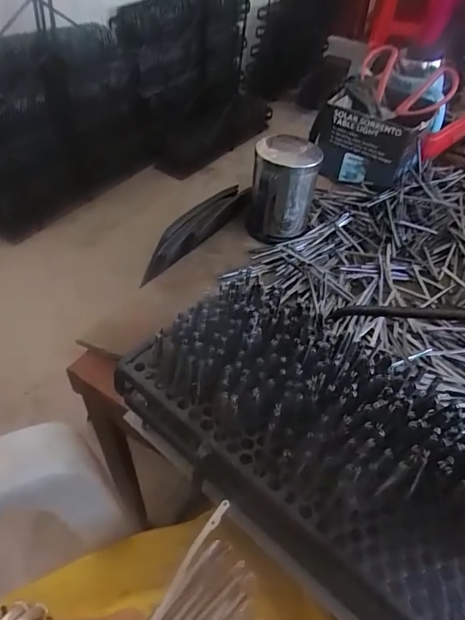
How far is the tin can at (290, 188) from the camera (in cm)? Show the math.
Edges: (293, 135), (267, 242)
Real size ≈ 13.2 cm
Apparent size = √((293 − 267)² + (242 − 135)²) = 110 px
Focal length ≈ 450 px
Distance = focal length × real size / apparent size = 450 × 13.2 / 110 = 54.0 cm
